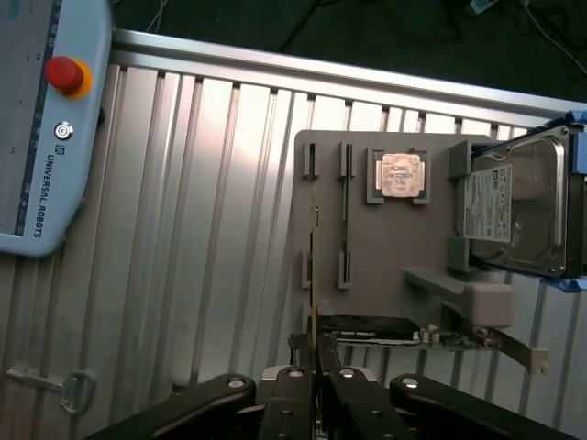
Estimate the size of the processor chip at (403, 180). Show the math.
Actual size ≈ 4.4 cm
Edges: (403, 153), (403, 197)
Apparent size = 197 - 153 = 44 px
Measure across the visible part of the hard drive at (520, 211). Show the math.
Actual size ≈ 10.3 cm
Edges: (519, 272), (522, 137)
Apparent size = √((522 - 519)² + (272 - 137)²) = 135 px
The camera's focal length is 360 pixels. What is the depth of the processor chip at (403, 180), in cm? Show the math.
Distance from the camera = focal length · actual size / apparent size = 360 · 4.4 / 44 = 36.0 cm
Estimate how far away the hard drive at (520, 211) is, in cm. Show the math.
Distance from the camera = focal length · actual size / apparent size = 360 · 10.3 / 135 = 27.5 cm
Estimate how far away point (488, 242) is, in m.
0.31
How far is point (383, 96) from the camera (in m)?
0.38
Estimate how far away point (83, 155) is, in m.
0.34
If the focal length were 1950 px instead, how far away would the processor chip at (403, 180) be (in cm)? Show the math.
Distance from the camera = focal length · actual size / apparent size = 1950 · 4.4 / 44 = 195.0 cm
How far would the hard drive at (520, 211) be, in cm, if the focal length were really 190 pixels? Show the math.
Distance from the camera = focal length · actual size / apparent size = 190 · 10.3 / 135 = 14.5 cm
